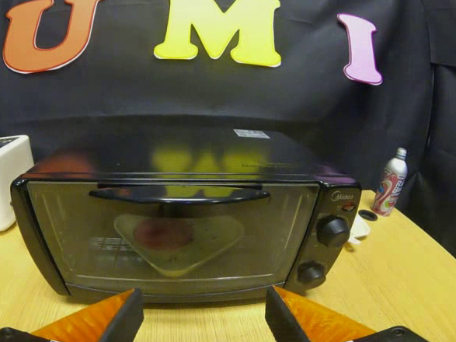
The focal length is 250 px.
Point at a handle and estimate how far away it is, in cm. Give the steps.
Position in the image: (203, 194)
Edge pixels: (90, 190), (269, 196)
Apparent size = sqrt((269 - 90)^2 + (196 - 190)^2) = 179 px
Real size: about 14.0 cm
Depth = focal length * real size / apparent size = 250 * 14.0 / 179 = 19.6 cm
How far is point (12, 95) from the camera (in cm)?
44.4
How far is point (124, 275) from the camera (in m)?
0.227
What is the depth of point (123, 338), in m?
0.100
